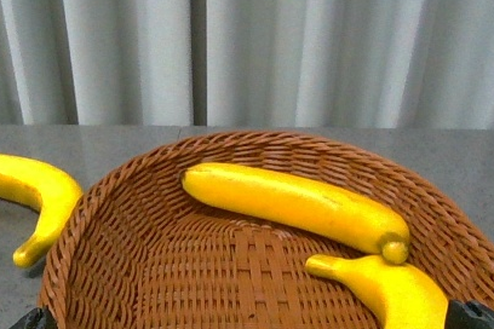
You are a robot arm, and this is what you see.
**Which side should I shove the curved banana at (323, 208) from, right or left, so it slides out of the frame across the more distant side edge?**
right

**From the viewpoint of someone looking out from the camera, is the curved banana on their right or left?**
right

